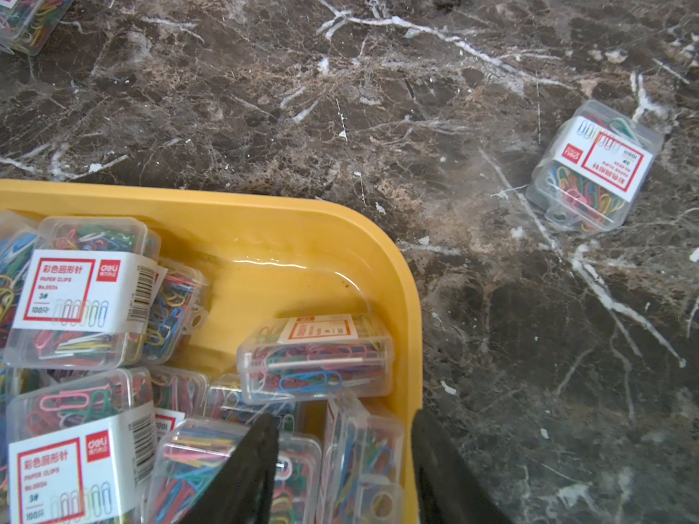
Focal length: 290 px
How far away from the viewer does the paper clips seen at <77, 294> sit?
13 cm.
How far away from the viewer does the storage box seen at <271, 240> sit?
17 cm.
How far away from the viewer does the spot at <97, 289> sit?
14 cm.
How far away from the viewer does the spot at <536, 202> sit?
20 cm.
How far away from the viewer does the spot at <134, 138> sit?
21 cm.
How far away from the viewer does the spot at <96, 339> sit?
13 cm.
